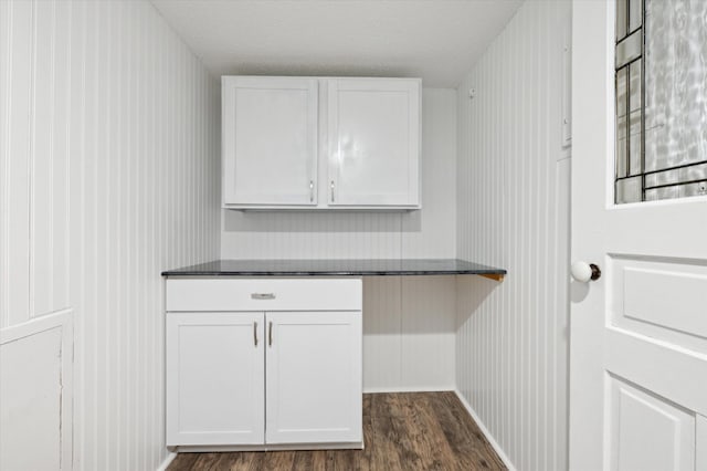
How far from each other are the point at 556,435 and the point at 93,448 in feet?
5.52

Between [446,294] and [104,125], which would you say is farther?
[446,294]

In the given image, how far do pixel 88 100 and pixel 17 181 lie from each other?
0.43 metres

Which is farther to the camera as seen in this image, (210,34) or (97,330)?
(210,34)

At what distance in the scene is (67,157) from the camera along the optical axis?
3.91ft

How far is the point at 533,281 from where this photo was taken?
158 centimetres

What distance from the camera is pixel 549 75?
1471 mm

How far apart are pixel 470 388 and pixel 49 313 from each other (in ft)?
7.19

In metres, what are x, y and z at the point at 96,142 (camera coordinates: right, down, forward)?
(-0.91, -0.33, 1.32)

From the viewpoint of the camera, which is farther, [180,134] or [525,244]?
[180,134]

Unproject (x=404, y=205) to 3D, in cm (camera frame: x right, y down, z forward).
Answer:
(32, -19, 230)

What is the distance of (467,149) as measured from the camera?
2.46 m

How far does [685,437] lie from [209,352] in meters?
1.77

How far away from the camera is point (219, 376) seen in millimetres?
1848

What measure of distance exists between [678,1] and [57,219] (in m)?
1.72

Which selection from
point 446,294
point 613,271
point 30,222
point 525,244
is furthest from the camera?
point 446,294

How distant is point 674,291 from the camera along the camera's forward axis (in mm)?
738

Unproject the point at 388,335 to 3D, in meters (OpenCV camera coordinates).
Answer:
(0.25, 0.72, 2.67)

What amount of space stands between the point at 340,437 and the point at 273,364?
0.50m

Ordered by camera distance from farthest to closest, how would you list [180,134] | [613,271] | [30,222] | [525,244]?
1. [180,134]
2. [525,244]
3. [30,222]
4. [613,271]

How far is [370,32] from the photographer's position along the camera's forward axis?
1.91 m

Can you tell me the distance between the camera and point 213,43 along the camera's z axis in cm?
203

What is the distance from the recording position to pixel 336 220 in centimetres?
267
